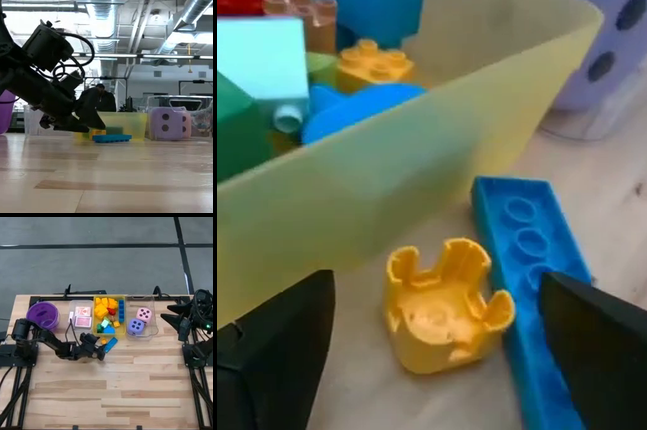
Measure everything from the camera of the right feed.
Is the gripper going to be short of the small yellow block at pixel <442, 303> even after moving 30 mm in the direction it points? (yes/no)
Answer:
no
